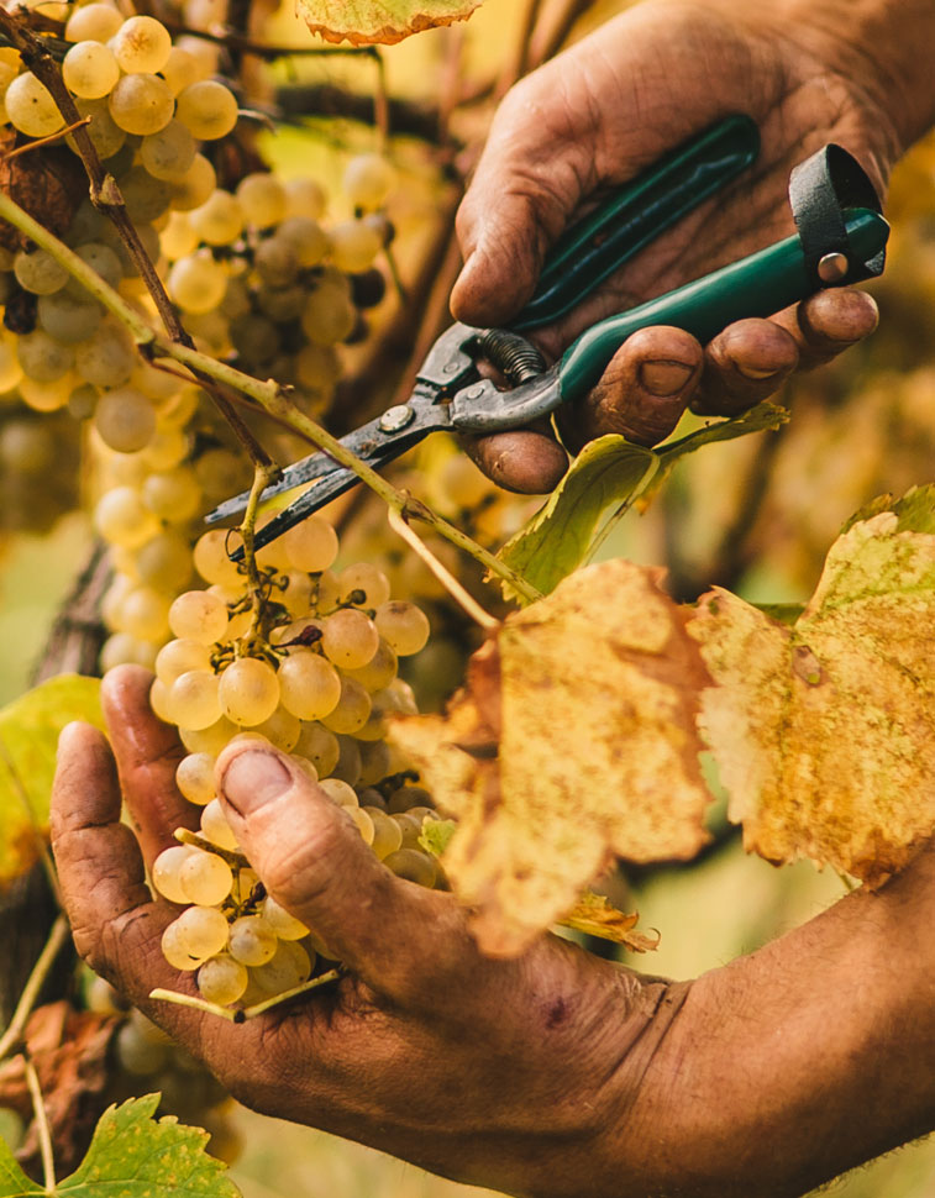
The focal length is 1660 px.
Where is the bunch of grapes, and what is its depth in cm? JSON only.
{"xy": [299, 709], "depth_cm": 39.6}
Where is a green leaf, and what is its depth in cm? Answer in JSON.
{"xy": [577, 510], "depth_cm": 41.4}
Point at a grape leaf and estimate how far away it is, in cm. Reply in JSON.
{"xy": [566, 750], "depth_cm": 34.9}
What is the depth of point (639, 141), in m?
0.513
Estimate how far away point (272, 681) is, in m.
0.394
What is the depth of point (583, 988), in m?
0.394
